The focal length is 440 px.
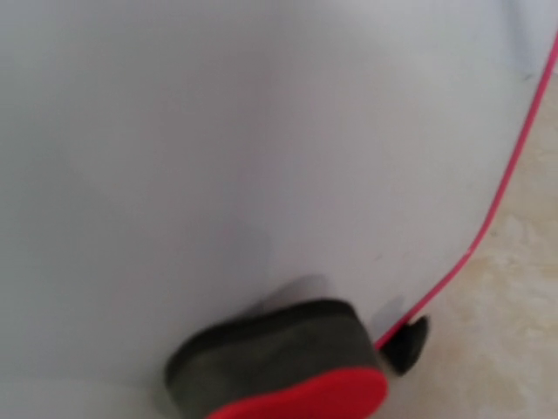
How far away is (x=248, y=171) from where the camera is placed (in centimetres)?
6.8

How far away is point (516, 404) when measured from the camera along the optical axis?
18.7 cm

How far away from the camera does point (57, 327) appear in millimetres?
60

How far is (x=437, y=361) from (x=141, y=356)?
161mm

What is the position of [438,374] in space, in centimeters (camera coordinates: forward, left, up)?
(19.0, -7.5, -7.5)

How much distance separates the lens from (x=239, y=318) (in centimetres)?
8.3

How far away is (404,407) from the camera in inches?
7.08

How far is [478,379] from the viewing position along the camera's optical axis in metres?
0.192

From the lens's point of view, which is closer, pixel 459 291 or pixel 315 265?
pixel 315 265

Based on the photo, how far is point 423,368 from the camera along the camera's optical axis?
0.625 ft

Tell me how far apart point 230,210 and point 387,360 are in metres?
0.145

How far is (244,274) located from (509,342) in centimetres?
18.6

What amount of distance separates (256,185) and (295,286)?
0.091ft

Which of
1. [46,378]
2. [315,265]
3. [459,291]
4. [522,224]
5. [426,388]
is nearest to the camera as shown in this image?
[46,378]

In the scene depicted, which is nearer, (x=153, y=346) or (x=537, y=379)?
(x=153, y=346)

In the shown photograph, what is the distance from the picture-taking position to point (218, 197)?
0.067 meters

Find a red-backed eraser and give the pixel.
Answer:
(288, 371)

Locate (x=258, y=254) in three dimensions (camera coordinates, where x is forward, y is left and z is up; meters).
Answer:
(0.078, 0.003, -0.008)
